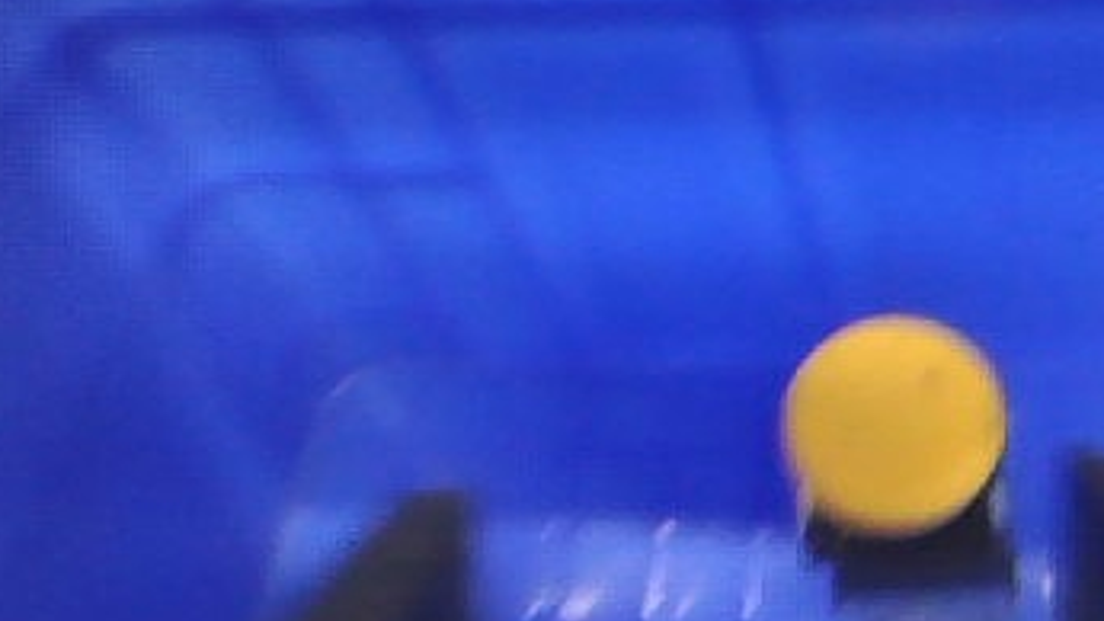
Would the NumPy slice img[:, img.shape[1] // 2:] include the part of the blue crate at pixel [216, 193]?
Answer:
No
A puck slides from the blue crate at pixel [216, 193] horizontally toward the left border of the image. Will it go over the image's central vertical line?
Answer:
No
